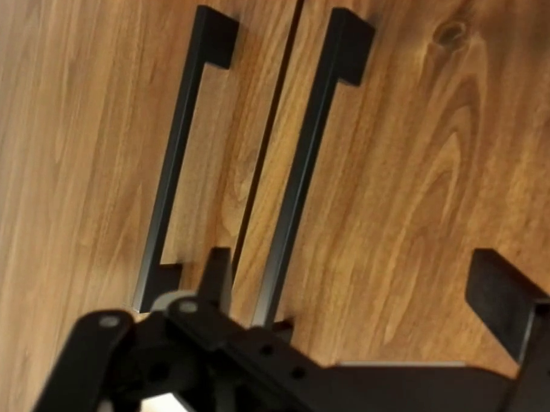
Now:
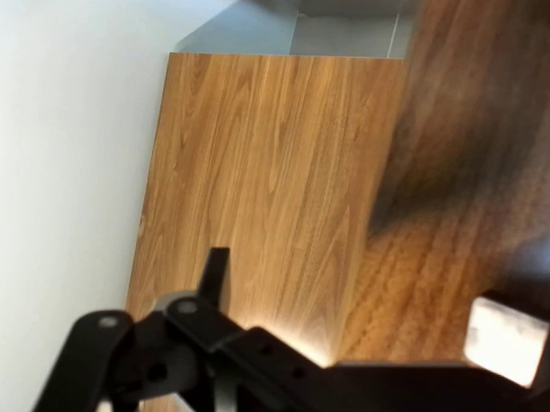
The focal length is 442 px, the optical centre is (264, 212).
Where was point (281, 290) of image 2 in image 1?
[64, 305]
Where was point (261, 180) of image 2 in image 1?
[47, 146]
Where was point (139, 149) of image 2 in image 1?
out of view
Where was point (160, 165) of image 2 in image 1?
out of view
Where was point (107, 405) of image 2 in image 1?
on the gripper
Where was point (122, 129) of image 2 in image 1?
out of view
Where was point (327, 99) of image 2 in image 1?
[121, 23]
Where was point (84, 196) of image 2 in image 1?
out of view
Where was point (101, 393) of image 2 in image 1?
on the gripper
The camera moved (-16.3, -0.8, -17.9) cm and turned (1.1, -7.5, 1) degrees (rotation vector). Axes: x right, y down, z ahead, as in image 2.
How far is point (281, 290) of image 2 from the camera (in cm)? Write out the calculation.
Match in image 1: (64, 305)
Lens distortion: small
With the camera's turn undone = (64, 305) rotated by (-1.1, 7.5, -1) degrees = (131, 312)
Shift in x = 131 - 281 = -150 px
Pixels from centre = 131 - 264 = -133 px
Depth = (focal length × move right - pixels from centre × move ahead) / shift = (442 × (-16.3) - (-133) × (-17.9)) / (-150) = (-7204.6 - 2380.7) / (-150) = -9585.3 / (-150) = 63.9 cm
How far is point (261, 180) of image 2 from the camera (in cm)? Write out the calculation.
Match in image 1: (47, 146)
Lens distortion: small
With the camera's turn undone = (47, 146) rotated by (-1.1, 7.5, -1) degrees = (114, 161)
Shift in x = 114 - 261 = -147 px
Pixels from centre = 114 - 264 = -150 px
Depth = (focal length × move right - pixels from centre × move ahead) / shift = (442 × (-16.3) - (-150) × (-17.9)) / (-147) = (-7204.6 - 2685) / (-147) = -9889.6 / (-147) = 67.3 cm
